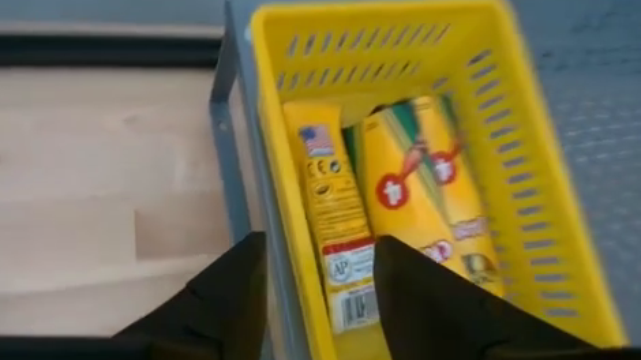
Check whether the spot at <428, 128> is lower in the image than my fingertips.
No.
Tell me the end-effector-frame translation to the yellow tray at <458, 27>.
Right 8.0cm, up 4.9cm, forward 13.4cm.
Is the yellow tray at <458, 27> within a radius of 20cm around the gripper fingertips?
Yes.
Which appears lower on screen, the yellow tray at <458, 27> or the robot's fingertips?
The robot's fingertips.
